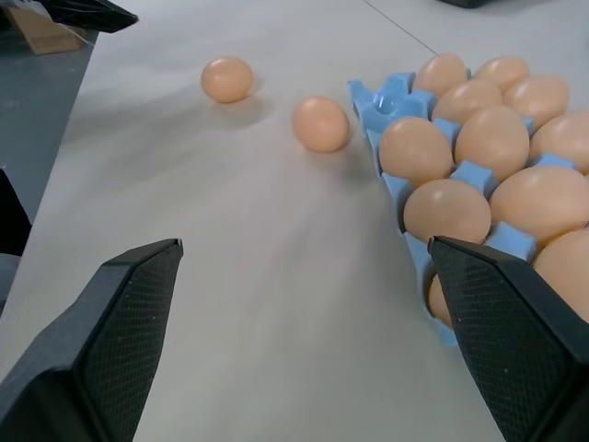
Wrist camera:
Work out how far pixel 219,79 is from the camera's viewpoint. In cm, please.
Roughly 32.9 cm.
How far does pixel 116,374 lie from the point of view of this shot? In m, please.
Roughly 0.062 m.
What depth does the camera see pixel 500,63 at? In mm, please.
Roughly 285 mm.
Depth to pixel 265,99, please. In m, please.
Roughly 0.357 m.
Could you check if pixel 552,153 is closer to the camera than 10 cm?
No.
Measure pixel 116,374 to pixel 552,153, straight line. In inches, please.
Roughly 10.1 in.
